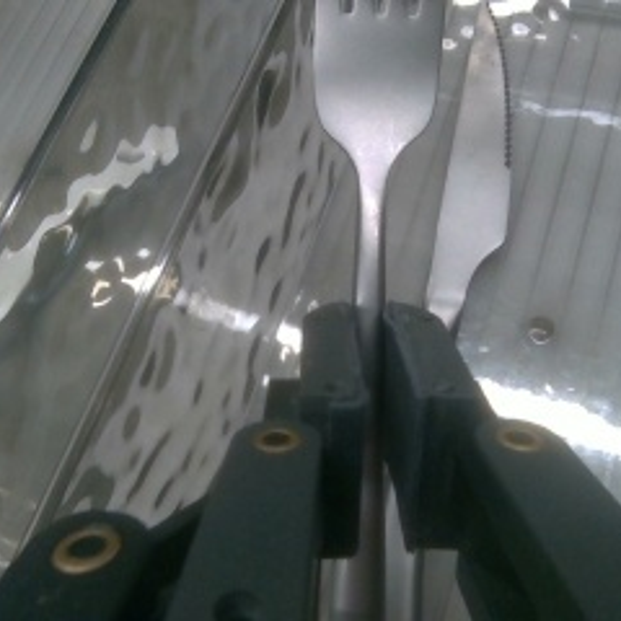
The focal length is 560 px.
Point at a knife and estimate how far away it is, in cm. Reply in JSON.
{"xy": [479, 195], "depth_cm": 18.3}
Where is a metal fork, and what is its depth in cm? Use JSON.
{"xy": [379, 89], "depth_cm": 10.8}
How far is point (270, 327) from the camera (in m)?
0.165
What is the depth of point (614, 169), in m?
0.178
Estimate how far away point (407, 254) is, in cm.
18.0
